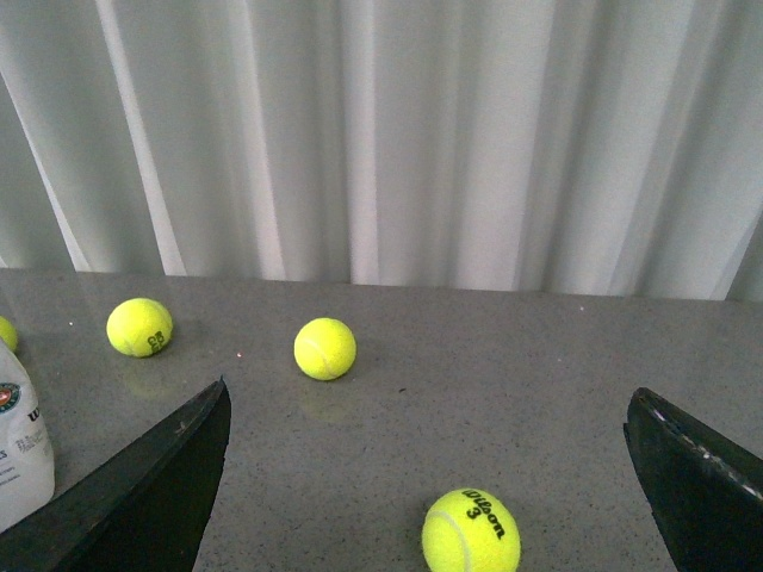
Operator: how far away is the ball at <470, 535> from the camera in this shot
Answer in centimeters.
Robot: about 30.0 centimetres
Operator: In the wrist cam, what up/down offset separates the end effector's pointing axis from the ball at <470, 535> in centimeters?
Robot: down 21.5 centimetres
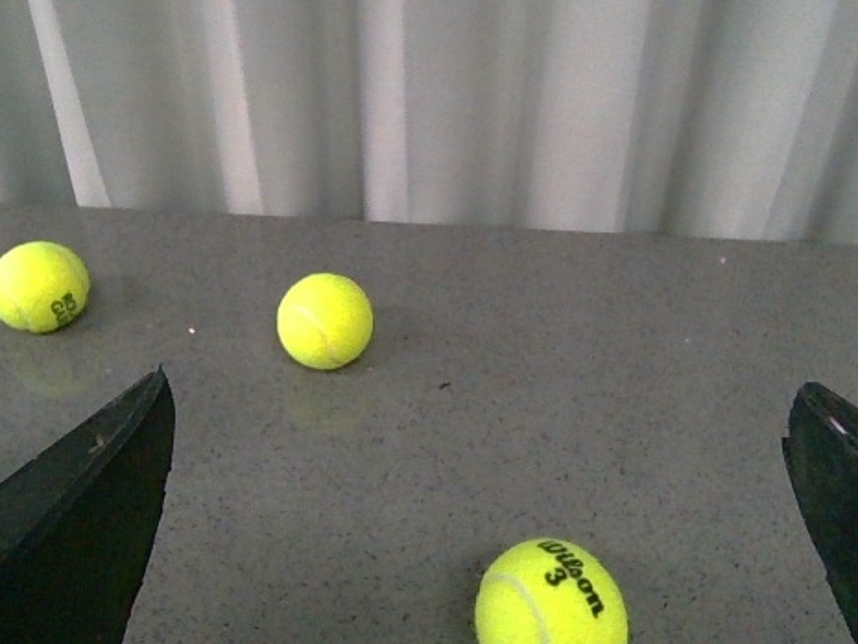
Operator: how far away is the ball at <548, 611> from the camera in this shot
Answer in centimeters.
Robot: about 30.0 centimetres
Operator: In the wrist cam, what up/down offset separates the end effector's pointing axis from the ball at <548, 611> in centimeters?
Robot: down 21.5 centimetres
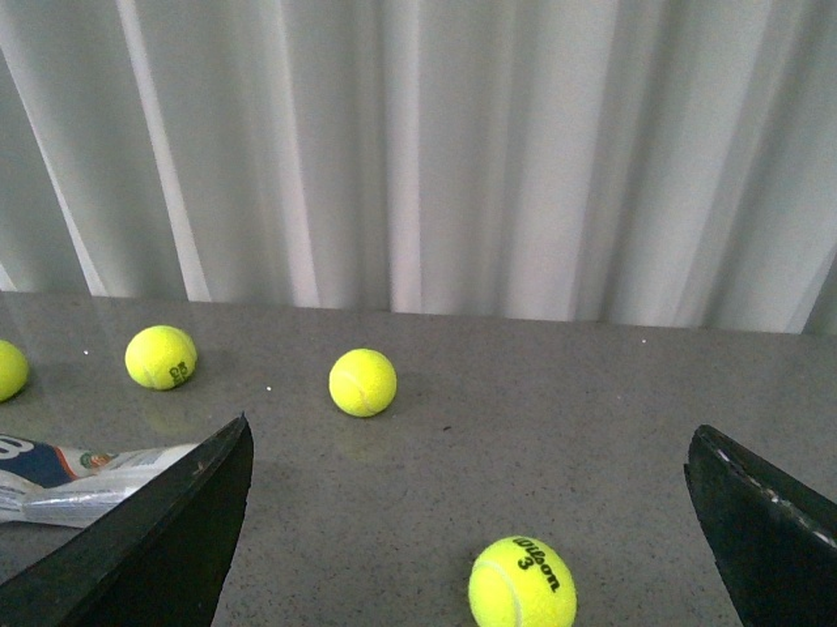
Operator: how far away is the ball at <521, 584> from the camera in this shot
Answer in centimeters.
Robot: about 30.3 centimetres
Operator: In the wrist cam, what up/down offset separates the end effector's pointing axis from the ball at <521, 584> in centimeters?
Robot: down 21.7 centimetres
